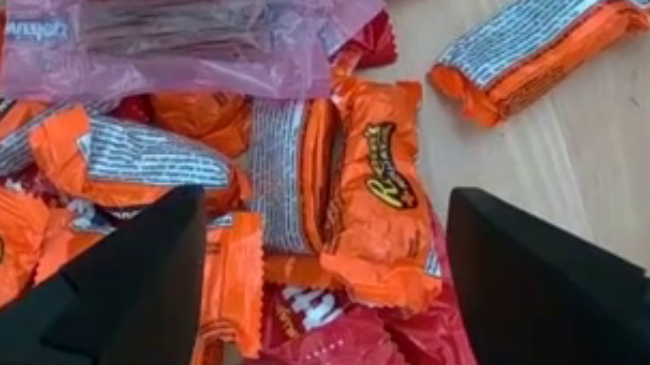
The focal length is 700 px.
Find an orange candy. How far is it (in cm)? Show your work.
Location: (593, 7)
Edge pixels: (520, 0), (565, 75)
Size in pixels = sqrt((565 - 520)**2 + (75 - 0)**2) = 87 px
Physical size ~ 3.0 cm
Distance = focal length * physical size / size in pixels = 700 * 3.0 / 87 = 24.1 cm
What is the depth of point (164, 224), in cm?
8.8
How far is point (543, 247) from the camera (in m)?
0.081
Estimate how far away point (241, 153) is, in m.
0.233
